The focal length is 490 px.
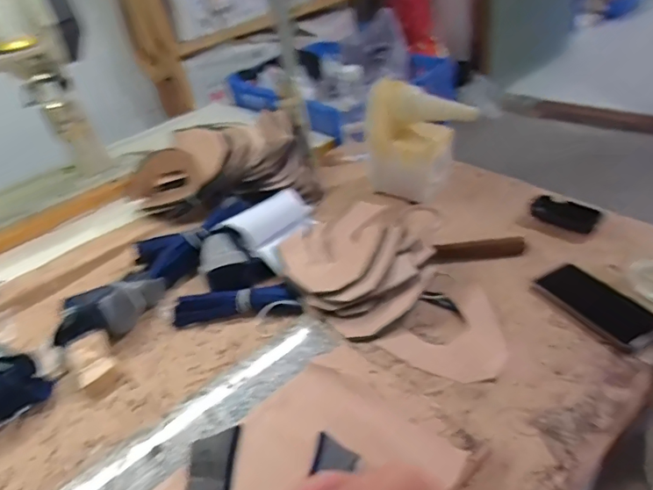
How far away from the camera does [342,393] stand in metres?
0.561

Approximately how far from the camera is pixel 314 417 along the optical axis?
0.554m

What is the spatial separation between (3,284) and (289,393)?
1.891ft

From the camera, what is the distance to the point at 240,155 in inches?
37.27

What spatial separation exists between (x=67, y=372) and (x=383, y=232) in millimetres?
488

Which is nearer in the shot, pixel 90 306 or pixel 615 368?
pixel 615 368

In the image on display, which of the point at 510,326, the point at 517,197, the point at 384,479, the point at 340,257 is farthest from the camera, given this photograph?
the point at 517,197

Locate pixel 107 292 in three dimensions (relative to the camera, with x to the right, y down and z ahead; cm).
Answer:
(-32.1, 7.0, 71.6)

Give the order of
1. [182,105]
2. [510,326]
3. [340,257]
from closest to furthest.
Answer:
[510,326] → [340,257] → [182,105]

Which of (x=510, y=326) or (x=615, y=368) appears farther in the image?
(x=510, y=326)

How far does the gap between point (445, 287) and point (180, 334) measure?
1.280 ft

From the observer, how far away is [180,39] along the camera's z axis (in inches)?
93.32

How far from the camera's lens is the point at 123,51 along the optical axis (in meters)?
2.400

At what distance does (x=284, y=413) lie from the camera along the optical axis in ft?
1.861

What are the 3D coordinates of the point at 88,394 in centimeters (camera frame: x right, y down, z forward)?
(-31.5, 19.8, 64.7)

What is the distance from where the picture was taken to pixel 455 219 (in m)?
0.876

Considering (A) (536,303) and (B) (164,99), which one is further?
(B) (164,99)

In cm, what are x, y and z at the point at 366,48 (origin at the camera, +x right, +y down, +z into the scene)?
(12.0, -59.1, 147.4)

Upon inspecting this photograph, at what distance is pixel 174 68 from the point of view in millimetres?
2247

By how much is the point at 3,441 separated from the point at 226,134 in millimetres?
627

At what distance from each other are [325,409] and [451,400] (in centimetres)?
14.7

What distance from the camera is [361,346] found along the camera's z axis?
0.635 m

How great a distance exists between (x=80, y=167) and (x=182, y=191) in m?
0.313
